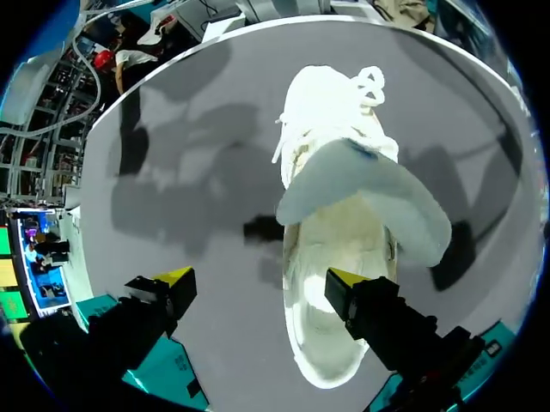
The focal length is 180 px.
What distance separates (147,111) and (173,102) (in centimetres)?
9.1

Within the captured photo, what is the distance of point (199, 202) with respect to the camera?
0.237 m

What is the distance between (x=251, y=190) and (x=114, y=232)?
1.236 ft

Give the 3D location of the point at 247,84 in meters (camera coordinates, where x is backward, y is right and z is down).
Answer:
(-0.220, -0.032, -0.175)

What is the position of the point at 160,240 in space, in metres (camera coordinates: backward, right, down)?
(-0.263, -0.183, 0.059)

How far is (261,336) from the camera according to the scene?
21.0cm

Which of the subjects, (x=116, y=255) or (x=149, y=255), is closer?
(x=149, y=255)

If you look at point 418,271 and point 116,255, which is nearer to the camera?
point 418,271

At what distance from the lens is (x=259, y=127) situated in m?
0.213

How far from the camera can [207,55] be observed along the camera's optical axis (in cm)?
24.7

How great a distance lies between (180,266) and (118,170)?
0.293 m

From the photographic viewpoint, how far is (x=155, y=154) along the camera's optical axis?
269 mm

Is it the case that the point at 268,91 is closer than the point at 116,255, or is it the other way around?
the point at 268,91

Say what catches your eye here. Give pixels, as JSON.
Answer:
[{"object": "tongue", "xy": [368, 198]}]

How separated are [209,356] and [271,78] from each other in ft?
1.563

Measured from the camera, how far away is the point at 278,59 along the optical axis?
8.16 inches

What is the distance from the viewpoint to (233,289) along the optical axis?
222mm

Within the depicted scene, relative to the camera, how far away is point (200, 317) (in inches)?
9.45
